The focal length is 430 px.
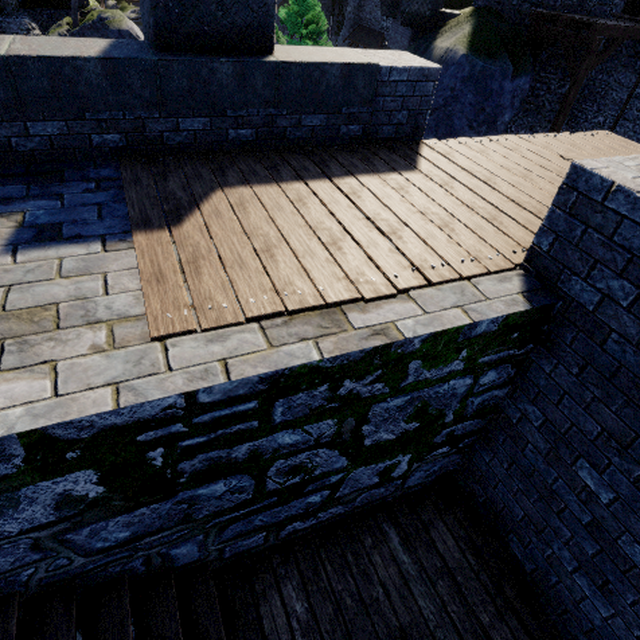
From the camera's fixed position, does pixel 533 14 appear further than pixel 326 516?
Yes

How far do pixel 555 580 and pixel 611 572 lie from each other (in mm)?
724

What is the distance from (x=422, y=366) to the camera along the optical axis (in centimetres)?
343

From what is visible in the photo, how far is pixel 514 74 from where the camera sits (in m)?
15.2

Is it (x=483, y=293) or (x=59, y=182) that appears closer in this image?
(x=483, y=293)

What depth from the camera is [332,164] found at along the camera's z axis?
5.18 meters

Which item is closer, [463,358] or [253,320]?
[253,320]

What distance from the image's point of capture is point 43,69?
389 cm

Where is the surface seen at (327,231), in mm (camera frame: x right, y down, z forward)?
(64, -836, 3985)

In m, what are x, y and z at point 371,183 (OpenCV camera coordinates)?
(0.59, -1.59, 4.90)

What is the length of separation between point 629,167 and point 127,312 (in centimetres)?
390

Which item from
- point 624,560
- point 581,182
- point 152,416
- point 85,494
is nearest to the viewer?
point 152,416

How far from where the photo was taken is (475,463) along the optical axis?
5157 millimetres

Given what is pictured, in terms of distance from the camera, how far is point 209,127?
16.0ft

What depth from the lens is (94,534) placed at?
3.13 metres

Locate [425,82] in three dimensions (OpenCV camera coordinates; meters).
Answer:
(1.42, -3.21, 5.63)

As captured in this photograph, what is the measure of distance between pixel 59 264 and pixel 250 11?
346 cm

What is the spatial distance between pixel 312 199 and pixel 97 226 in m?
2.08

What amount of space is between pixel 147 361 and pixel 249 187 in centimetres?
249

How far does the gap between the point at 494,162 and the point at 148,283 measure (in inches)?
196

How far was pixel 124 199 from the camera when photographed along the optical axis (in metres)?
4.07

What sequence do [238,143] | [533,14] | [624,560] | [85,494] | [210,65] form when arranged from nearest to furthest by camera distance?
[85,494]
[624,560]
[210,65]
[238,143]
[533,14]

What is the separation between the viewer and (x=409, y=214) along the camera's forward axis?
14.5 ft
